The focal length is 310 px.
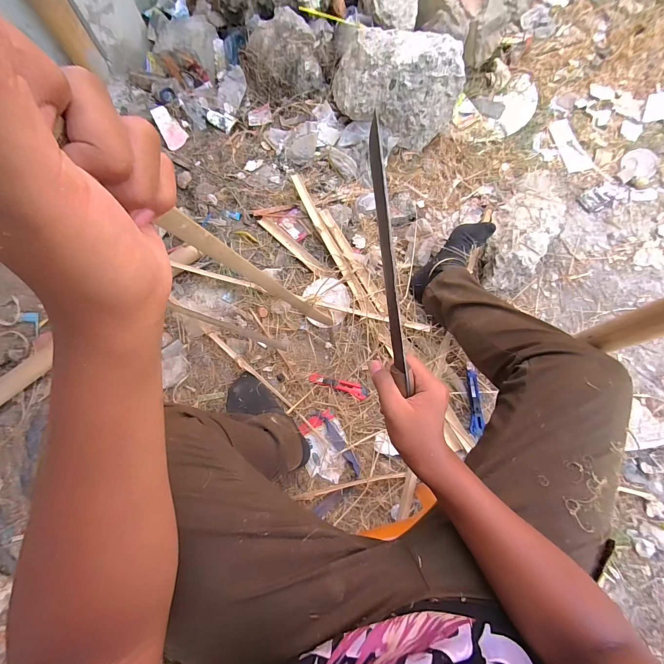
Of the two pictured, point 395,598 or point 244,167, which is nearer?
point 395,598

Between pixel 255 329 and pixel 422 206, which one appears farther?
pixel 422 206

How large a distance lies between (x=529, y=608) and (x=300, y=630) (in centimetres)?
21.2

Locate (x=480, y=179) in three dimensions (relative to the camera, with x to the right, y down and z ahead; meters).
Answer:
(0.441, -0.454, 0.922)

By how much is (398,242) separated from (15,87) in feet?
2.794

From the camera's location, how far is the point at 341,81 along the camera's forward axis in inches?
35.35

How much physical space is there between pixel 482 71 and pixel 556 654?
1.309 m

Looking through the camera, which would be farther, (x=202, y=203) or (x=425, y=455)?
(x=202, y=203)

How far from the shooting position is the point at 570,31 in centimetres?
102.4

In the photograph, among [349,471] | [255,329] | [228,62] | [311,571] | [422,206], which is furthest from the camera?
[228,62]

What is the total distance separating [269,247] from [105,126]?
73.9cm

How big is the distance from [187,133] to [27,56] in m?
1.043

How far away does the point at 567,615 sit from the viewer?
0.271m

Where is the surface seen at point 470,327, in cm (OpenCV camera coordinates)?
(26.4, -0.9, 59.2)

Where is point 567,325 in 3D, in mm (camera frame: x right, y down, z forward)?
(603, -17, 794)

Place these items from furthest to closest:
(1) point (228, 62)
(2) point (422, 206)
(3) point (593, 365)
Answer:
(1) point (228, 62), (2) point (422, 206), (3) point (593, 365)

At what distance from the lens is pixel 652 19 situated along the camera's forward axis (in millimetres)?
1008

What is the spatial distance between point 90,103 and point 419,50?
913mm

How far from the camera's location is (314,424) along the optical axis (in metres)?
0.697

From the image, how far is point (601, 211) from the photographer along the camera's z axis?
0.880 metres

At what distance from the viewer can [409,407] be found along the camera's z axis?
0.327 metres

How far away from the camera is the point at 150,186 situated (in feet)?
0.488

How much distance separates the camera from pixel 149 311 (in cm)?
15.2
